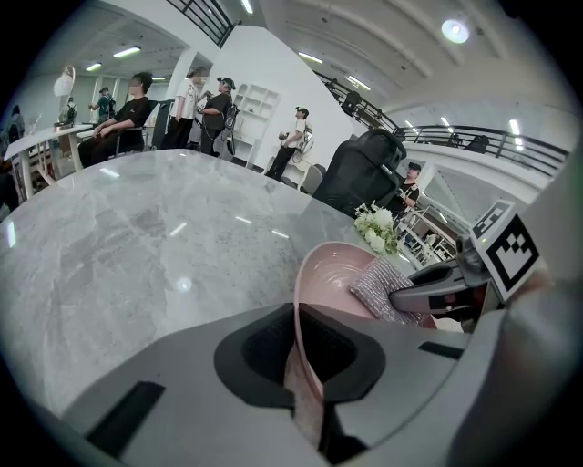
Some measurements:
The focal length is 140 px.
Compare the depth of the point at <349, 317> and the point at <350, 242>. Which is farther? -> the point at <350, 242>
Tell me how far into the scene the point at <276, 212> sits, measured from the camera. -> ~27.0 cm
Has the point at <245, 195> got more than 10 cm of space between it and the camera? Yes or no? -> yes
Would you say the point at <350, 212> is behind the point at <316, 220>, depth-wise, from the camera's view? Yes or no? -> yes
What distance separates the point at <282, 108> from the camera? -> ~251.0 cm
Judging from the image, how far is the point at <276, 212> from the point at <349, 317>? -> ~22.8 cm
